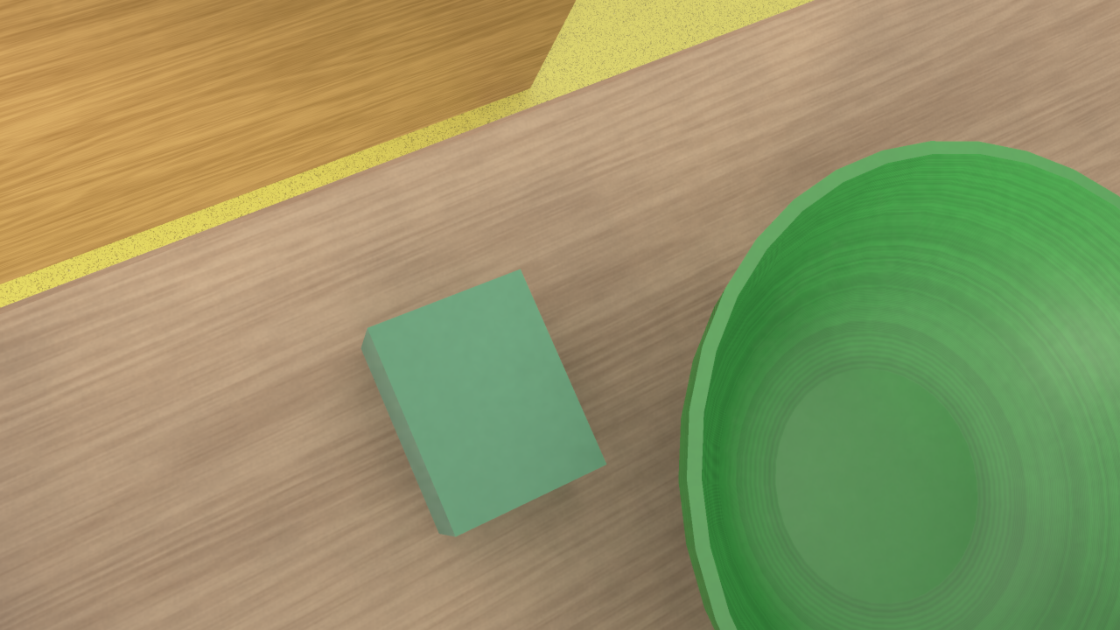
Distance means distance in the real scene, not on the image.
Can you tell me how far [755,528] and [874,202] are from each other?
8.3 centimetres

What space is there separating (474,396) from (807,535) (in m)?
0.095

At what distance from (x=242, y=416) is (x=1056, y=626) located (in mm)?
203

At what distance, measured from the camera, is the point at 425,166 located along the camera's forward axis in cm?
22.3

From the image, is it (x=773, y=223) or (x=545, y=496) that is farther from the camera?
(x=545, y=496)

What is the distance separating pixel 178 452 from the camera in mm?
195

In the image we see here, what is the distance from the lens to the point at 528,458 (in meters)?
0.190

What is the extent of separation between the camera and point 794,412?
23.1cm

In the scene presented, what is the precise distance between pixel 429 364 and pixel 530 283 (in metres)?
0.045

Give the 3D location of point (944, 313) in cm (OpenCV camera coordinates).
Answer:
(10.2, 0.0, 24.0)

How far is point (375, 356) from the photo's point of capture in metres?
0.191

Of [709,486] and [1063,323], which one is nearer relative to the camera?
[709,486]

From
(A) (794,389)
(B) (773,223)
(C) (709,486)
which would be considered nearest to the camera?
(B) (773,223)

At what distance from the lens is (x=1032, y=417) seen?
242 mm

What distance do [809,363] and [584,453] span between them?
7.4 centimetres

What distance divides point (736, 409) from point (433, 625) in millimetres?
87

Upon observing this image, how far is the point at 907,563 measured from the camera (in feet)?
0.758

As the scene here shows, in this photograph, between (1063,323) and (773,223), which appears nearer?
(773,223)

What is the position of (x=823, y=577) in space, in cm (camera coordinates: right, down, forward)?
(6.5, 6.5, 22.4)

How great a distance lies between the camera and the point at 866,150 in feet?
0.849

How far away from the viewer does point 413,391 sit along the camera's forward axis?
0.186 m

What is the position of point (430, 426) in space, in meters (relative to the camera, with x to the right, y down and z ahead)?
(-0.026, 0.023, 0.186)

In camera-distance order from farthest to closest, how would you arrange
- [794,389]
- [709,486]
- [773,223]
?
[794,389] → [709,486] → [773,223]
